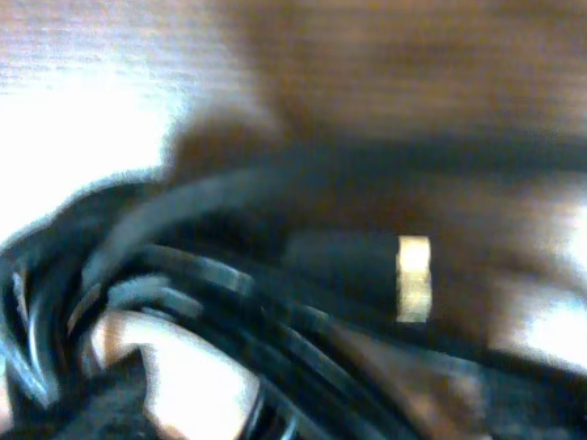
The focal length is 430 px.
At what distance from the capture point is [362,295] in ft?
0.287

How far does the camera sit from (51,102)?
10.0cm

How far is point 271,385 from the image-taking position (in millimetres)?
96

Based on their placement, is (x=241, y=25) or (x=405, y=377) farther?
(x=405, y=377)

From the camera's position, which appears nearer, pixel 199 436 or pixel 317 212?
pixel 317 212

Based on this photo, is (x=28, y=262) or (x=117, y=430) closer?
(x=117, y=430)

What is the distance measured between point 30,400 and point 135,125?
0.296 feet

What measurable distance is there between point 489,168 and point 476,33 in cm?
2.2

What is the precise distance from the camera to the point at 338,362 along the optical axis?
0.096m

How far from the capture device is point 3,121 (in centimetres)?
10.8

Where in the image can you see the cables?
[295,318]

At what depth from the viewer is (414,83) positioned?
6.8cm

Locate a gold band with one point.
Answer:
(413, 276)

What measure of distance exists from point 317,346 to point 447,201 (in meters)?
0.043

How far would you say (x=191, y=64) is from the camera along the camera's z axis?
0.082 meters

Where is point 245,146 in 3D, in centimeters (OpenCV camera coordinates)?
(-0.9, -1.5, 8.7)

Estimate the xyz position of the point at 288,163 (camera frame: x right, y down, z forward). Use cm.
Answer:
(-0.1, -1.1, 8.5)

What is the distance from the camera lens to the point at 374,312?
0.089 meters
